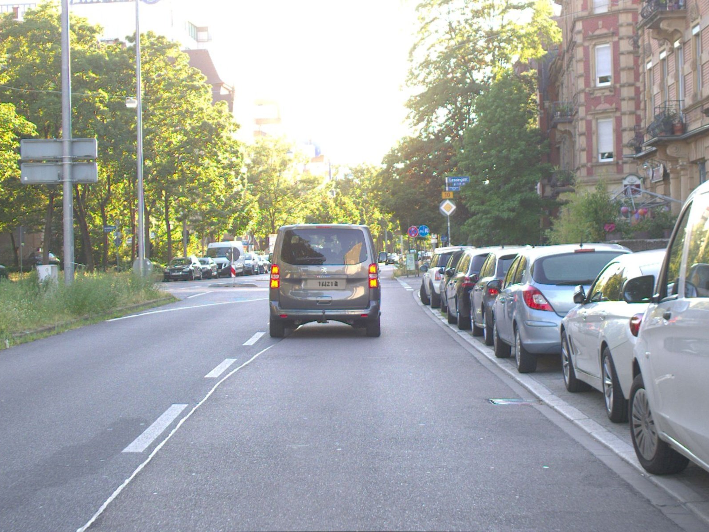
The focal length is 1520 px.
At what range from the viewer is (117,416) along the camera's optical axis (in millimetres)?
13417

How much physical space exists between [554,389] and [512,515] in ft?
24.4

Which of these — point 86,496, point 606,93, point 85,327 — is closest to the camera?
point 86,496

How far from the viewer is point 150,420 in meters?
13.3

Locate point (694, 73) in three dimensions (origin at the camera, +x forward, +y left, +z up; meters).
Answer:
(47.34, -10.58, 5.96)

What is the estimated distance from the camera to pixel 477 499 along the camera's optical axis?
9129 millimetres

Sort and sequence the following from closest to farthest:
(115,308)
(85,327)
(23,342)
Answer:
(23,342)
(85,327)
(115,308)

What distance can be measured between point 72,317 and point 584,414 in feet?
53.0

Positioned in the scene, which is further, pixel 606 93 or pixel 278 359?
pixel 606 93

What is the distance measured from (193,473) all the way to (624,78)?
209 feet

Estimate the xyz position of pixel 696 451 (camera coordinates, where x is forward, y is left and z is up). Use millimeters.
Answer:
(8551, -1924, -1035)

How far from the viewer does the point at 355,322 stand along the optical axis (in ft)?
82.0

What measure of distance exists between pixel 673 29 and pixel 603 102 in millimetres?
25357

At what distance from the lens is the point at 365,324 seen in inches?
961

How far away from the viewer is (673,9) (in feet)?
150

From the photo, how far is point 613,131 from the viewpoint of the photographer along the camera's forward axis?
2862 inches

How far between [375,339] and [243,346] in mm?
2400

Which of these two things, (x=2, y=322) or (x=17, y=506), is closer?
(x=17, y=506)

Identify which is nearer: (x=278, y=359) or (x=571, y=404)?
(x=571, y=404)

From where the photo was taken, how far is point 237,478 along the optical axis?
32.3 feet

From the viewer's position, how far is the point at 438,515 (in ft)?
28.3

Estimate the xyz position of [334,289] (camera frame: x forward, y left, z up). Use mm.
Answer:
(24248, 317, -380)

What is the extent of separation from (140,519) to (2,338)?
1437cm
